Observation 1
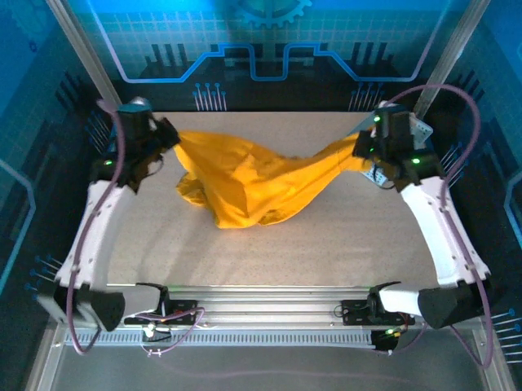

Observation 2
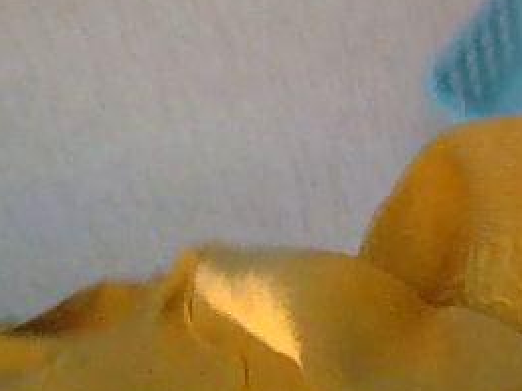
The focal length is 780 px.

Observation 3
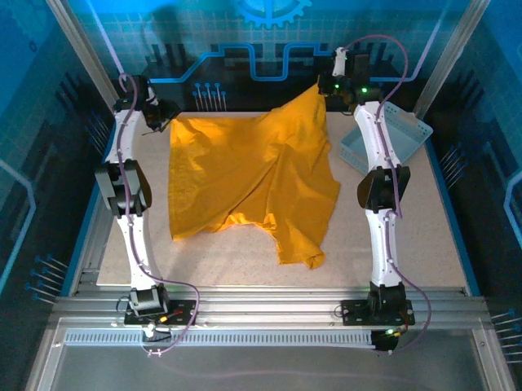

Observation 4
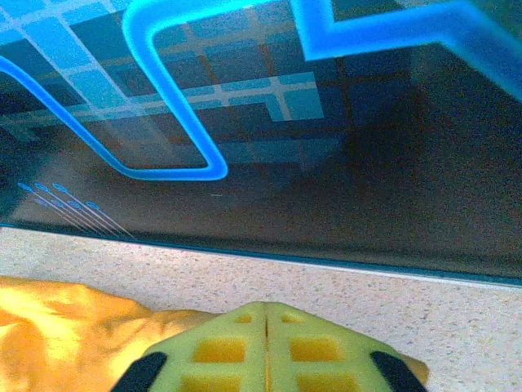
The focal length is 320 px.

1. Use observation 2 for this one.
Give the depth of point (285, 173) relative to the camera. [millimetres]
468 millimetres
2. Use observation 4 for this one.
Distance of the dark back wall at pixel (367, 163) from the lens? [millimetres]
216 millimetres
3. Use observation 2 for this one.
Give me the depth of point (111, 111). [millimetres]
526 millimetres
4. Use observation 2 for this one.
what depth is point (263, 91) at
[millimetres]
496 millimetres
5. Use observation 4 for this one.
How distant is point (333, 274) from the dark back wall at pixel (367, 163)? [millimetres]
169 millimetres
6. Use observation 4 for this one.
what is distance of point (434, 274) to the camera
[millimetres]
314 millimetres
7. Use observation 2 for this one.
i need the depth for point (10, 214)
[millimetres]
520 millimetres
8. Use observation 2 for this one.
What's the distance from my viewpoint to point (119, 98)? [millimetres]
529 millimetres
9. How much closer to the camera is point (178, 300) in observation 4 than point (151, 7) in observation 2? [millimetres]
156 millimetres
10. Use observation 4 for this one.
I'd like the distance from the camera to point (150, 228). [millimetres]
434 millimetres
